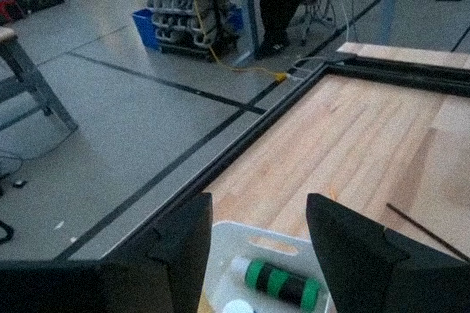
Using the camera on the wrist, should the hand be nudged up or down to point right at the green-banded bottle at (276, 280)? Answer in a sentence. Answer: In image space, the end effector points at the green-banded bottle at (276, 280) after moving down.
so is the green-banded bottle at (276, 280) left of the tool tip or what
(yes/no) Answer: no
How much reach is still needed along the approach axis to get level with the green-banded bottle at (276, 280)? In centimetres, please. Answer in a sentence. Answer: Along where the gripper points, the separation between its tips and the green-banded bottle at (276, 280) is 14.0 centimeters.
